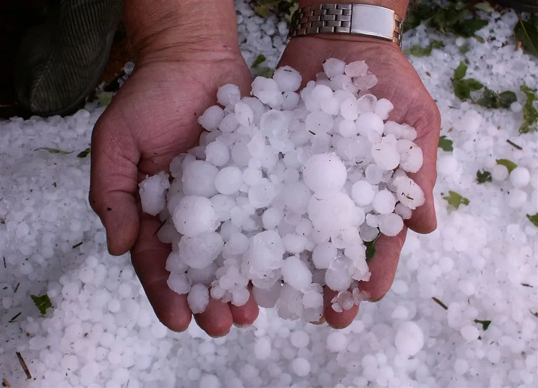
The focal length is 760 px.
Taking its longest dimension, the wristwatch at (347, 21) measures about 6.6 cm.
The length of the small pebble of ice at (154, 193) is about 2.4 cm.
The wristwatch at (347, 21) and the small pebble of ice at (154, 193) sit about 15.6 cm from each other.
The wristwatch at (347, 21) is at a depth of 45.6 cm.
